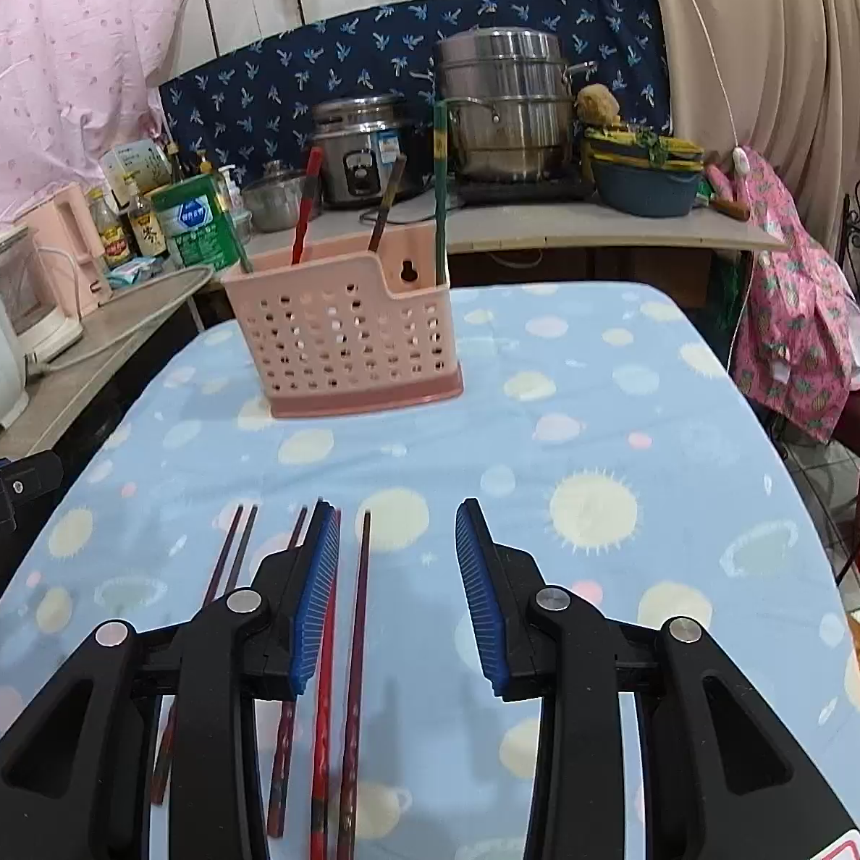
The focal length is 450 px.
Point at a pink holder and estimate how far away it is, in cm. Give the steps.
Location: (350, 329)
Opposite edges: (247, 345), (450, 306)
Apparent size = √((450 − 247)² + (345 − 306)²) = 207 px
Physical size ≈ 18.1 cm
Distance from the camera = focal length × physical size / apparent size = 450 × 18.1 / 207 = 39.3 cm
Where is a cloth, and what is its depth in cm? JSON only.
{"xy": [608, 449], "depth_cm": 31.5}
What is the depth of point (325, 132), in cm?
85.4
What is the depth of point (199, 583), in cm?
28.7
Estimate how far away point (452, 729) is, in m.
0.19
